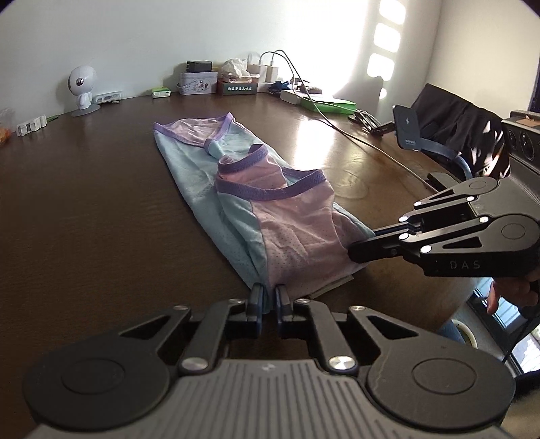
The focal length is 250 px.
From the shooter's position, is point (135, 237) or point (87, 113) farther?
point (87, 113)

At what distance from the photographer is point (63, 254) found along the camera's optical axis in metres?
0.167

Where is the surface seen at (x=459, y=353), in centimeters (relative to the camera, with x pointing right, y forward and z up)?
(5.7, 5.3, -3.7)

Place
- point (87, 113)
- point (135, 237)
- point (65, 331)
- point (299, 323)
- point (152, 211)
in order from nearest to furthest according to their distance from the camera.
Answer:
point (299, 323), point (65, 331), point (135, 237), point (152, 211), point (87, 113)

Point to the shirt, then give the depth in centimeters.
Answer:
[270, 216], 18.8 centimeters

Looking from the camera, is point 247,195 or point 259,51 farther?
point 259,51

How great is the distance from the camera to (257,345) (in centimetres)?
14.7

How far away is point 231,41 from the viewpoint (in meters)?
0.600

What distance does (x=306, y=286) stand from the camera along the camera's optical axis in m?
0.169

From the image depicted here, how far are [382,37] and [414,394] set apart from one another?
1184 mm

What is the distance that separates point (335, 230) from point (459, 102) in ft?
3.099

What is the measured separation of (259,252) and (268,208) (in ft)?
0.151

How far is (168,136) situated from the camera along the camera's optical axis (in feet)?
1.128

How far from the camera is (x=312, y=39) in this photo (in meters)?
0.682

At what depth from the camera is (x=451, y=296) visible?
19.2 centimetres

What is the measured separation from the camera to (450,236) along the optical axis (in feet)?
0.425

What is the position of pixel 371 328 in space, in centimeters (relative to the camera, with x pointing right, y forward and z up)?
(3.4, 7.5, -3.3)

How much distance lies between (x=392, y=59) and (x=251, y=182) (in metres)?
1.100
